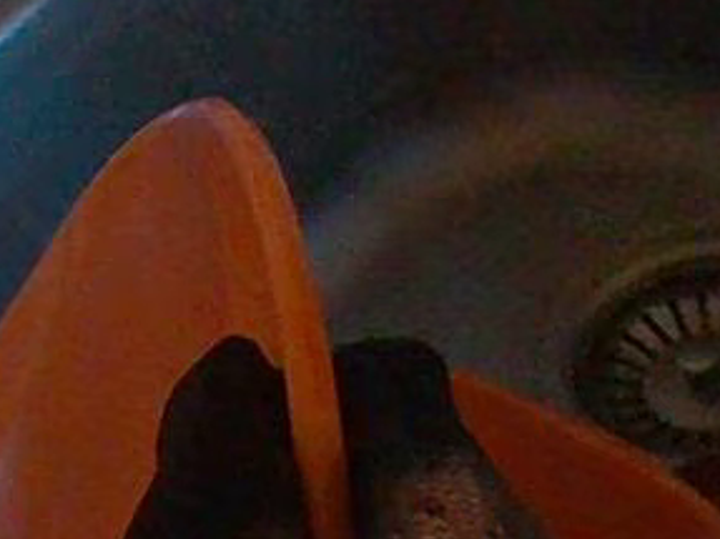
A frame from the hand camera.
Q: Where along the depth axis is the spot at (x=427, y=419), counting from the camera? No need to be exact.
A: Roughly 8 cm.
Q: Give the pixel coordinates of the drain. (Use 'not visible' if it's out of view.)
A: (x=706, y=344)
